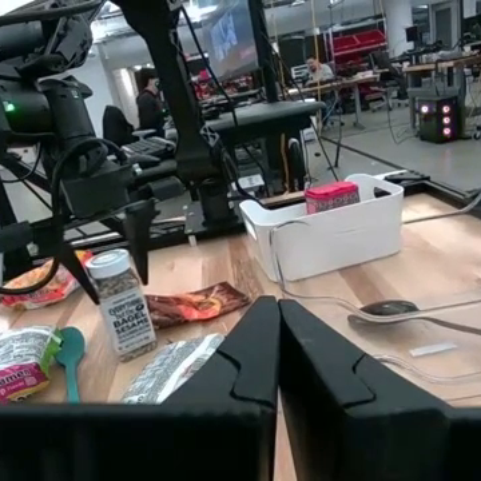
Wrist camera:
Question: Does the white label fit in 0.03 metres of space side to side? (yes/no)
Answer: No.

